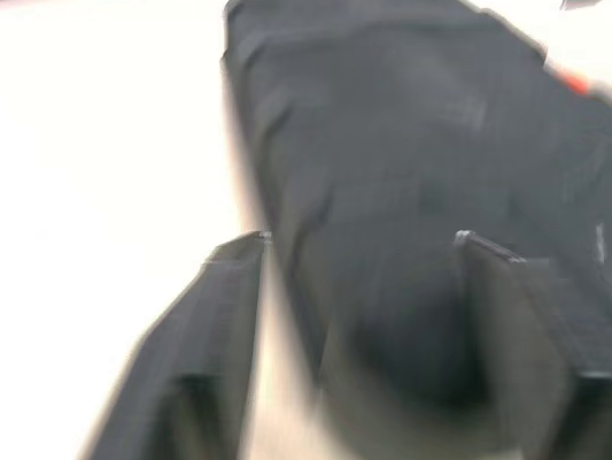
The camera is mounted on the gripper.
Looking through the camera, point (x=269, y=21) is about 21 centimeters away.
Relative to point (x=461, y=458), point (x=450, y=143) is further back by 5 centimeters.
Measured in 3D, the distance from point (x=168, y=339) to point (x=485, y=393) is 6 centimeters.
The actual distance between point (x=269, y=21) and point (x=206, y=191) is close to 9 centimeters.
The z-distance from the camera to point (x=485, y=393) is 8 centimeters.
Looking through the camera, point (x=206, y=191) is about 21 centimeters away.
